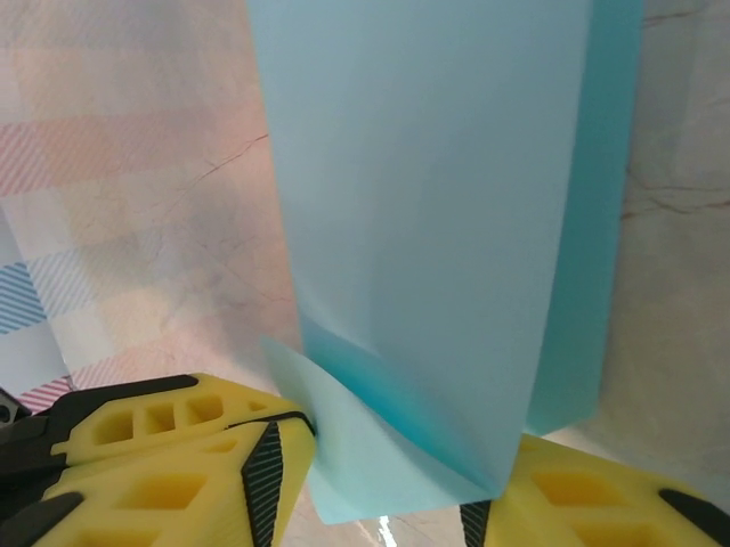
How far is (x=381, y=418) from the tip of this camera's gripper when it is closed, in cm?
1.1

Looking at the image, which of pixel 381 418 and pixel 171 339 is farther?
pixel 171 339

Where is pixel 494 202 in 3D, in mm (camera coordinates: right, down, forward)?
(24, -13, 79)

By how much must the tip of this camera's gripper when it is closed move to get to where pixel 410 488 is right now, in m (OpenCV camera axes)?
(0.009, 0.011, 0.003)

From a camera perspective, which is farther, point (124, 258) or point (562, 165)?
point (124, 258)

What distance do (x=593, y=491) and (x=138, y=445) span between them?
0.11 meters

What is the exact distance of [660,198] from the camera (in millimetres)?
69

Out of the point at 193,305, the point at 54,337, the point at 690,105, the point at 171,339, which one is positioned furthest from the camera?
the point at 54,337

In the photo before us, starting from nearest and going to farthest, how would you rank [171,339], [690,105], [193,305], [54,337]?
[690,105] < [193,305] < [171,339] < [54,337]

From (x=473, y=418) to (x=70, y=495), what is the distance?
67 millimetres

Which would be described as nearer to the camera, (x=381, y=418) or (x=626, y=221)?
(x=626, y=221)

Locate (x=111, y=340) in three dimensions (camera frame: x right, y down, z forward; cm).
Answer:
(-20.3, 5.3, 36.3)

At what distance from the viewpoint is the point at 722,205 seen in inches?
2.54

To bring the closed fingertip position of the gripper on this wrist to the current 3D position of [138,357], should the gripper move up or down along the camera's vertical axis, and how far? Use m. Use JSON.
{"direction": "down", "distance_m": 0.024}

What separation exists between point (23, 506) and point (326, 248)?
0.315 ft

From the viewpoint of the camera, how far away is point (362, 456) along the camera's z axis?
113 millimetres

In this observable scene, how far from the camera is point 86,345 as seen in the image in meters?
0.45

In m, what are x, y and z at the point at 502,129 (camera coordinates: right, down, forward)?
(0.024, -0.025, 0.075)

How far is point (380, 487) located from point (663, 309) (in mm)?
73

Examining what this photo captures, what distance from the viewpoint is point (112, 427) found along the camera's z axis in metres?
0.13

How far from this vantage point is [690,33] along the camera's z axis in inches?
2.39

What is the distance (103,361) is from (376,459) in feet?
1.30

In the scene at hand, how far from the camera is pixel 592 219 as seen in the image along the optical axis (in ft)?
0.25

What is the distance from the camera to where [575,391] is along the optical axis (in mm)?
88

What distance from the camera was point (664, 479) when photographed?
64 mm

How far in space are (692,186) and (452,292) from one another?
42mm

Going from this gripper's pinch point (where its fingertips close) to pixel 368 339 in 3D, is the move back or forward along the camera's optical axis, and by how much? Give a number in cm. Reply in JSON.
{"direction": "forward", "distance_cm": 2.2}
